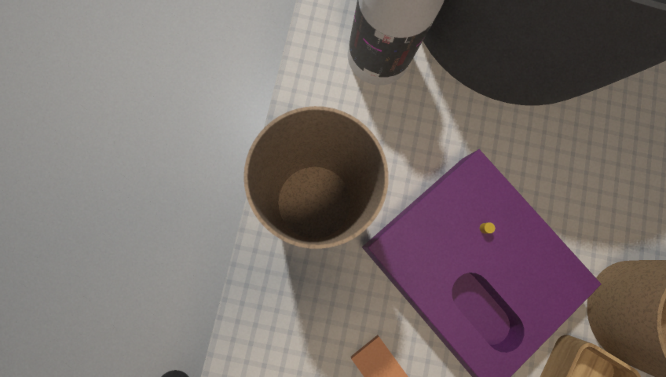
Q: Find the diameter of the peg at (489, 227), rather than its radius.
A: 0.3 in
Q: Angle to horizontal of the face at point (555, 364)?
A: 90°
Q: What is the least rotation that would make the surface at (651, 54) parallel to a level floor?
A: 88°
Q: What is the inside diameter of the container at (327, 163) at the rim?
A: 2.5 in
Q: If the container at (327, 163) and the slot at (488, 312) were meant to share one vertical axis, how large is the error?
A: 5.7 in
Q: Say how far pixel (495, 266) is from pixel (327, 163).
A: 5.6 in
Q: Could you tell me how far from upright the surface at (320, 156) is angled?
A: 4°
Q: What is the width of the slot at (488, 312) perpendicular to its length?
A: 1.1 in
